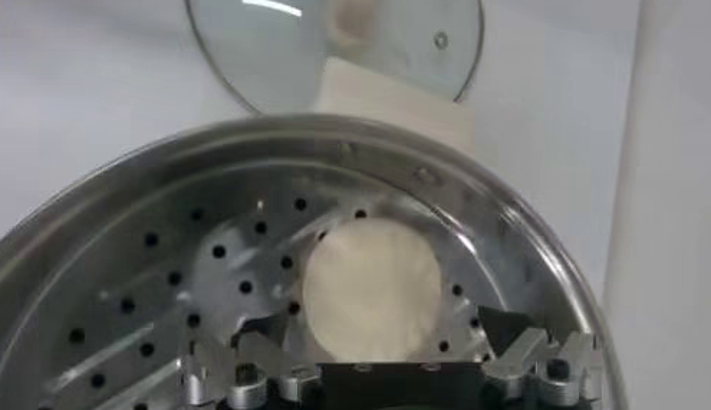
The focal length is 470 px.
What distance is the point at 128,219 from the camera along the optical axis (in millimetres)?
249

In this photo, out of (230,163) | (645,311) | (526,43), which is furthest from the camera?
(526,43)

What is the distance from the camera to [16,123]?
0.363 meters

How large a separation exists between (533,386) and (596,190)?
1.326 feet

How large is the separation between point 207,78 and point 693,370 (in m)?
0.482

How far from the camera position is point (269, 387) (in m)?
0.154

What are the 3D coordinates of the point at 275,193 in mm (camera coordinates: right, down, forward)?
(-45, -6, 264)

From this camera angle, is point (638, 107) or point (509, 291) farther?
point (638, 107)

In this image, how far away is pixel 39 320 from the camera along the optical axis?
0.699 feet

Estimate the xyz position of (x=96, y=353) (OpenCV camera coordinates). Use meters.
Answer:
(-0.124, 0.071, 0.226)

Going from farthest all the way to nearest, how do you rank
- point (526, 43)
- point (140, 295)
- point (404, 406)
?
point (526, 43)
point (140, 295)
point (404, 406)

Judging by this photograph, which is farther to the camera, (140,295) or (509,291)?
(509,291)

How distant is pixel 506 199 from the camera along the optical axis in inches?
9.55

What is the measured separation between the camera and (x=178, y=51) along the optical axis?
1.321 ft

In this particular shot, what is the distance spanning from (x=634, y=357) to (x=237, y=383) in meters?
0.438

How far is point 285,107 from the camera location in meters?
0.420

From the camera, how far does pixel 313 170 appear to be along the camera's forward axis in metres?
0.264

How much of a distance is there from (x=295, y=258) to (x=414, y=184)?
0.077 metres

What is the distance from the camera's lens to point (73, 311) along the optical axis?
22.2cm

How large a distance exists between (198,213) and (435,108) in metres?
0.133

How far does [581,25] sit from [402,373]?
0.499 m

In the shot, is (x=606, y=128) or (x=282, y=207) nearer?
(x=282, y=207)

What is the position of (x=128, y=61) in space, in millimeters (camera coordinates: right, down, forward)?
(-187, -118, 391)
